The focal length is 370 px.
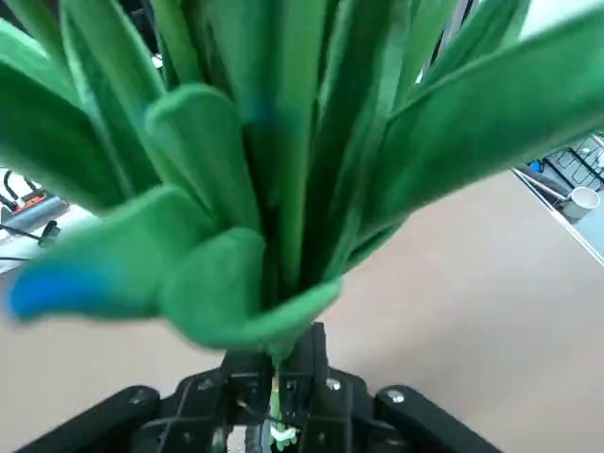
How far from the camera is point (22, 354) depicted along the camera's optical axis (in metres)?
0.509

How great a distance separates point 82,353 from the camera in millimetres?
505

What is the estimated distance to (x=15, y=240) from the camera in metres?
0.582

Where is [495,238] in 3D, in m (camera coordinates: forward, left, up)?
(0.557, -0.293, -0.012)

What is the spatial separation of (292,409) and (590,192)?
5.244ft

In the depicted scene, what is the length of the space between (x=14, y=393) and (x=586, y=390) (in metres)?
0.737

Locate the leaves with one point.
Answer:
(284, 189)

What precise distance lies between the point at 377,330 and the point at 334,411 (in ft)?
1.388

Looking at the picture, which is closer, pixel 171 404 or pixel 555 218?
pixel 171 404

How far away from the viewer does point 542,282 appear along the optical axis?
518 mm

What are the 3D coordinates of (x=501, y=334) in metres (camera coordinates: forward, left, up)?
(0.487, -0.264, -0.140)

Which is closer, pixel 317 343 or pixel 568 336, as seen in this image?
pixel 317 343

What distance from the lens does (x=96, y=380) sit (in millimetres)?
486

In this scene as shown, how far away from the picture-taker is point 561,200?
4.285ft

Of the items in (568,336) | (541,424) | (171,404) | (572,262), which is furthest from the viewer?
(572,262)

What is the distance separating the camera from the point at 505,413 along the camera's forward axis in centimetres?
44.2

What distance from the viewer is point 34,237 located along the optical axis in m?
0.589

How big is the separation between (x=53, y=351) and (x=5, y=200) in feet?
0.924
